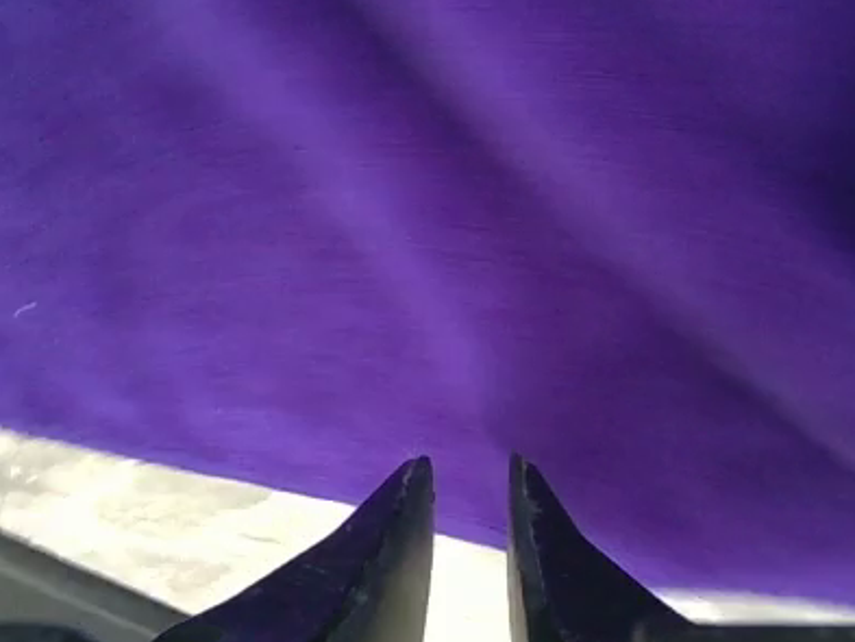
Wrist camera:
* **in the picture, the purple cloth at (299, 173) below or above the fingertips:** above
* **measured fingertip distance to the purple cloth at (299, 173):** 62 millimetres
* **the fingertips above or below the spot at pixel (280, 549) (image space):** above
